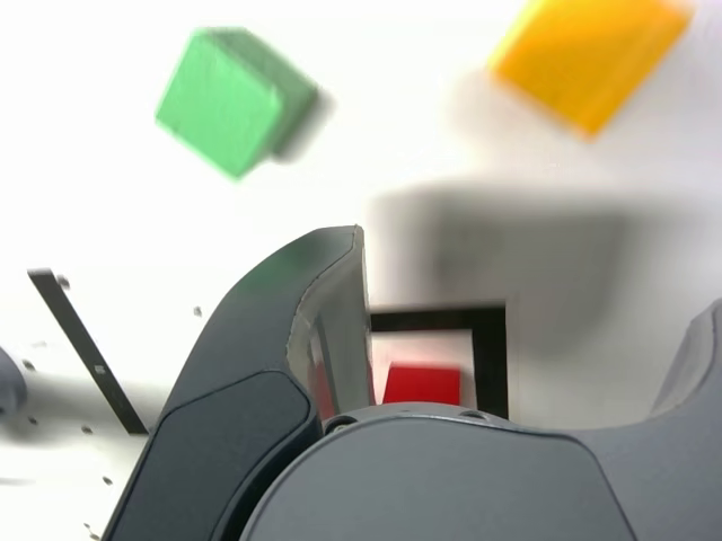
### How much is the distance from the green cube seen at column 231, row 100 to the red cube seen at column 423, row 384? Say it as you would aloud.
seventeen centimetres

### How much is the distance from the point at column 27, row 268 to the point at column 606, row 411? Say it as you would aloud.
thirty-six centimetres

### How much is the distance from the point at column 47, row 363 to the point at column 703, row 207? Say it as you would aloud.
forty-one centimetres

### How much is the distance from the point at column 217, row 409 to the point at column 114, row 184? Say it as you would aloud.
twenty-one centimetres

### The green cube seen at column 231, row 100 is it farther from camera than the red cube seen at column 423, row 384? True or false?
false

